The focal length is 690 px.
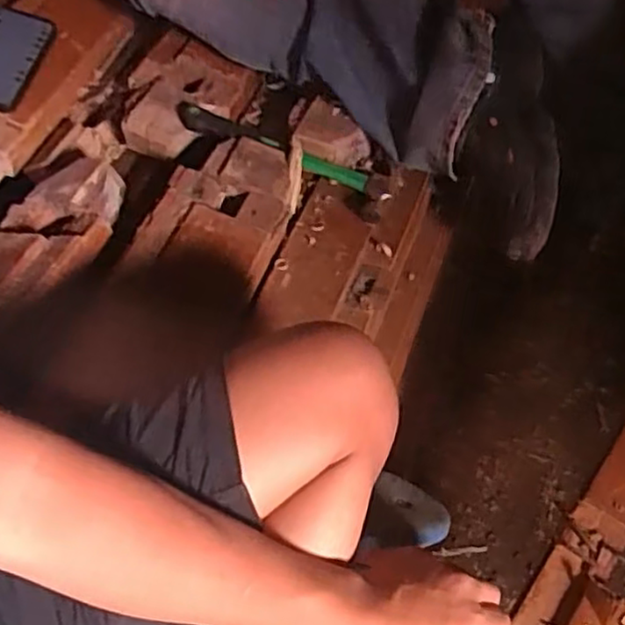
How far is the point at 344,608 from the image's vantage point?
413mm

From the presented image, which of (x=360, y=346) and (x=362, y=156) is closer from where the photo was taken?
(x=360, y=346)

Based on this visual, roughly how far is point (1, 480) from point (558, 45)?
98.6 cm

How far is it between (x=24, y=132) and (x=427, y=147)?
1.691 feet

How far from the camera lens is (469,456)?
93.4 centimetres

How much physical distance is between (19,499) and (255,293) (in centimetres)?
43.4

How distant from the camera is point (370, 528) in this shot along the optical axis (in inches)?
22.05

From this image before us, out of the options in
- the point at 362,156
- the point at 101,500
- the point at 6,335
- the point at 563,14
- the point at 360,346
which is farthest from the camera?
the point at 563,14

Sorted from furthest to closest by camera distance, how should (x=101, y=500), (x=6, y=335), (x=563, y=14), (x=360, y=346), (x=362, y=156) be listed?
(x=563, y=14) > (x=362, y=156) > (x=6, y=335) > (x=360, y=346) > (x=101, y=500)

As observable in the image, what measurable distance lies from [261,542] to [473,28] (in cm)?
60.8

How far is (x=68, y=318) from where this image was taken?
73.3 centimetres

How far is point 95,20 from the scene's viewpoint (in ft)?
3.466

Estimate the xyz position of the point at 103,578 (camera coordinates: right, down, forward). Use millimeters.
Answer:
(-111, 146, 376)

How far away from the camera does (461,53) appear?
2.481ft

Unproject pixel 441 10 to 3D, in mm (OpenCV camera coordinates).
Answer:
(150, -332, 790)

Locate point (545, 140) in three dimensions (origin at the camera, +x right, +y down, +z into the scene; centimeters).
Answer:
(24.8, -17.6, 71.4)

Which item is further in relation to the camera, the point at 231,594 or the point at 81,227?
the point at 81,227

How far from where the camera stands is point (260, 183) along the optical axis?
0.796 m

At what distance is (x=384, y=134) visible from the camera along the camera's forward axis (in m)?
0.813

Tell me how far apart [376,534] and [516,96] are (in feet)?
1.565

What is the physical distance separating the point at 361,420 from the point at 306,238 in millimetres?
360

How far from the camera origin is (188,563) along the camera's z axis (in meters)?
0.382
